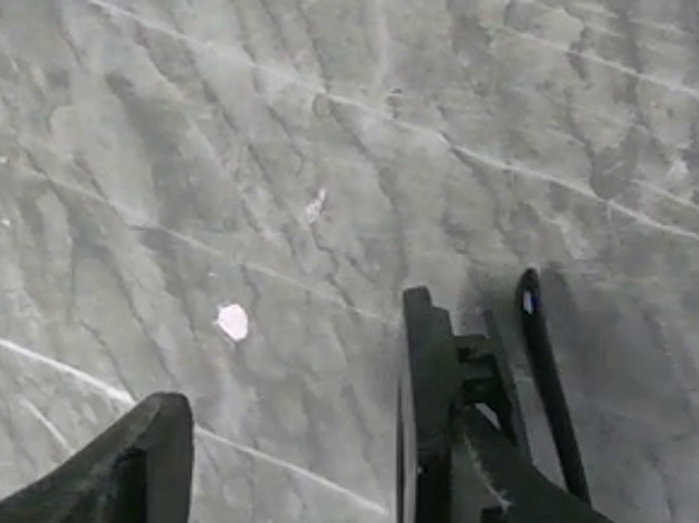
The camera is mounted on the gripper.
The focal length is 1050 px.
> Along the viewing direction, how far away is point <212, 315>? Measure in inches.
Maybe 7.4 in.
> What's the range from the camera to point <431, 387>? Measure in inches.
That's 5.6 in.
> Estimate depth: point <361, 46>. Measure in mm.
Roughly 157 mm.
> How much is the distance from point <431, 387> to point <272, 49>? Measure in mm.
58 mm or so.
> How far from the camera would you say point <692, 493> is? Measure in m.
The depth is 0.168 m.
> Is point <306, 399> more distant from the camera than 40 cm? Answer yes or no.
no
